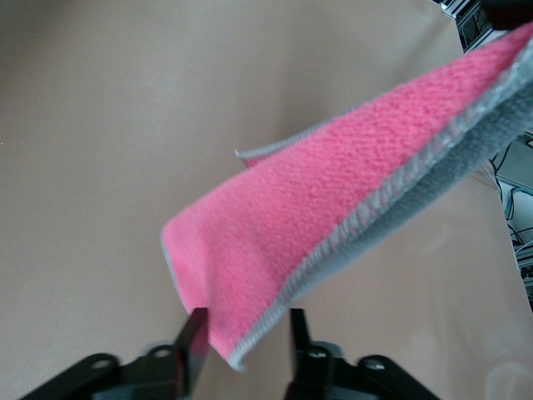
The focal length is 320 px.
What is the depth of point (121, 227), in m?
0.475
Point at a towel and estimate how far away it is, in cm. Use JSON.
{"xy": [321, 195], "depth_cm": 12.9}
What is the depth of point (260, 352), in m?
0.470
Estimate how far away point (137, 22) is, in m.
0.661
